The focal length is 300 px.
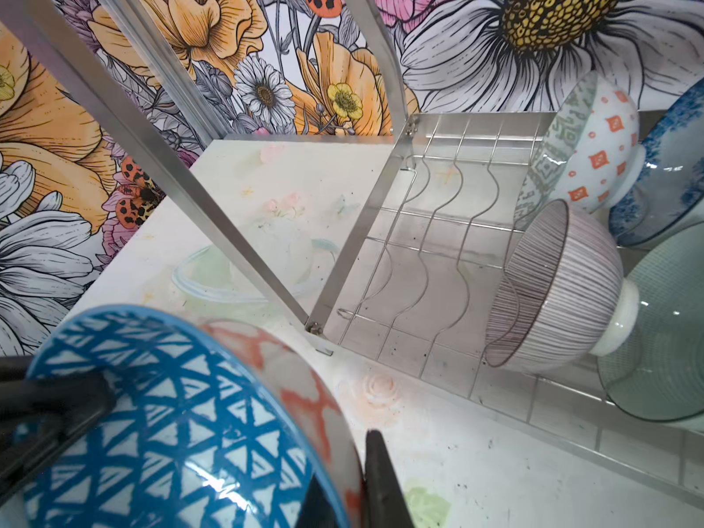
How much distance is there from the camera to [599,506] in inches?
7.52

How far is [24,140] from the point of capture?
0.454m

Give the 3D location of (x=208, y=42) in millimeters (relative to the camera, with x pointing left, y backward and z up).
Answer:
(247, -530, 355)

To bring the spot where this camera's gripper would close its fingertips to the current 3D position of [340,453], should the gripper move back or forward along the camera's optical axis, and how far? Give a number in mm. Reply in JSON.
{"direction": "back", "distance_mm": 24}

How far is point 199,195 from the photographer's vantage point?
0.506 feet

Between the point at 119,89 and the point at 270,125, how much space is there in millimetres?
549

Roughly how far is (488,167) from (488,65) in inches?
5.29

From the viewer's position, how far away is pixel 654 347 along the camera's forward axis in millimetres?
194

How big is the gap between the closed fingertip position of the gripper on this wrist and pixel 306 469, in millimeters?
31

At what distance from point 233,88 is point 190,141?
16.7 centimetres

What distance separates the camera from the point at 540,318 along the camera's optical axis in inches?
6.16

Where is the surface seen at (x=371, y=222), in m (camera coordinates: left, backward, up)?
(-0.022, -0.330, 0.041)

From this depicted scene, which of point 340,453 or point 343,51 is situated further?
point 343,51

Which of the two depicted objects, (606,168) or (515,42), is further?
(515,42)

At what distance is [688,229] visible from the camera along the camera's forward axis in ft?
0.593

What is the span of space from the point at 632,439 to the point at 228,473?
23.1 centimetres

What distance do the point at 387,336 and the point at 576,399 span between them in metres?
0.137

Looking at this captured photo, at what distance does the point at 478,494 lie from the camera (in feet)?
0.698

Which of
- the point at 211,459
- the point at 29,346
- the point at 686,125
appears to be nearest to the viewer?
the point at 211,459

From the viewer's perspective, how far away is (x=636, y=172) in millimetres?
218

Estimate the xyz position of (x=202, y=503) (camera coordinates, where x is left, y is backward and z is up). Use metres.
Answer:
(0.061, -0.115, -0.091)

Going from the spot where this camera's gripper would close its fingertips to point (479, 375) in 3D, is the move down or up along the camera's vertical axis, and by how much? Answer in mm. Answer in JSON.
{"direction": "down", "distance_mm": 23}

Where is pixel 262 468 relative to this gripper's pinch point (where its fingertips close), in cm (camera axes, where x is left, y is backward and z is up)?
(3.5, -2.4, -2.2)

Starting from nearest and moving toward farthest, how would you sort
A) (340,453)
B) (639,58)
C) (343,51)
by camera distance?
(340,453) → (639,58) → (343,51)

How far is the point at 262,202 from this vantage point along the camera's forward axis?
1.601 feet

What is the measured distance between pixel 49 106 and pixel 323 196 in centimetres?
44.7

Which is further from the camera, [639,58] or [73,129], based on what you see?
[73,129]
